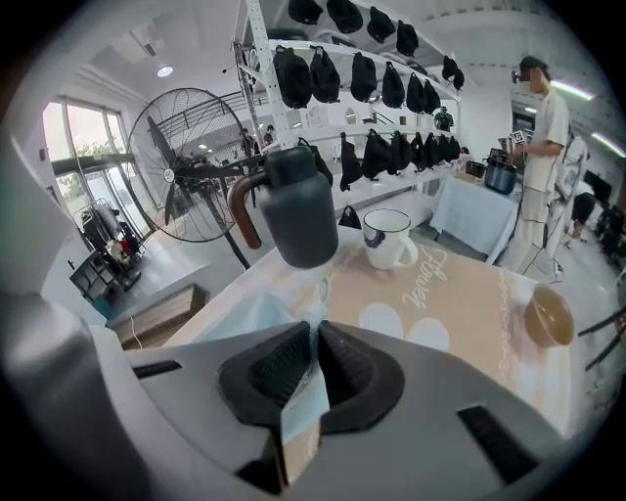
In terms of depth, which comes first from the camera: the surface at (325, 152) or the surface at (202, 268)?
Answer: The surface at (325, 152)
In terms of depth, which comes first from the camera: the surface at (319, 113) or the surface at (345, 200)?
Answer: The surface at (345, 200)
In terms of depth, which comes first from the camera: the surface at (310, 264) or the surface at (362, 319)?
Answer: The surface at (362, 319)
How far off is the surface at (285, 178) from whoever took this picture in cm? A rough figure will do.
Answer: 21 centimetres
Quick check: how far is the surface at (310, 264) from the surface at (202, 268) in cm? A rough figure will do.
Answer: 147 centimetres
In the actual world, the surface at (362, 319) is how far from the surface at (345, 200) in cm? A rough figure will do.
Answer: 71 centimetres
